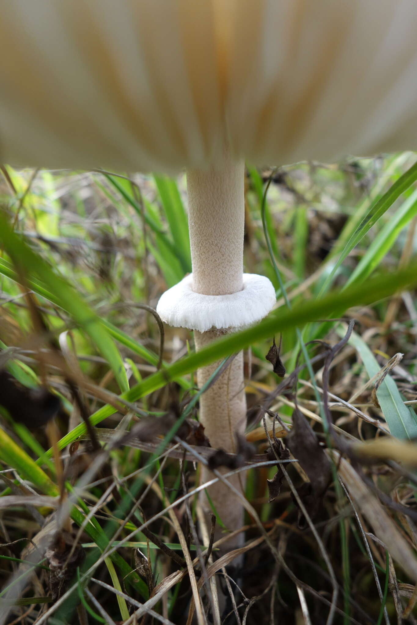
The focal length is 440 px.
The length of the white ring on stem at (216, 305) is about 3.1 cm.
From the lens, the tan stem at (218, 279) is about 12.1 cm away.
